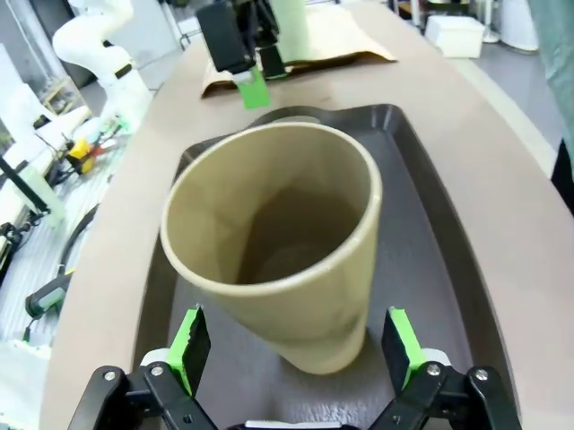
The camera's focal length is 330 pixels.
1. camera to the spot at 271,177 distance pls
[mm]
165 mm
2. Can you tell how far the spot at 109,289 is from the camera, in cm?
32.4 cm
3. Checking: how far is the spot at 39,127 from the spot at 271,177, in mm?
1201 mm
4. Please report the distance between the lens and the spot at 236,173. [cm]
15.6 cm
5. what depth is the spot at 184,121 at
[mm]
522 mm
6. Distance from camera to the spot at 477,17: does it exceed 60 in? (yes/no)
yes
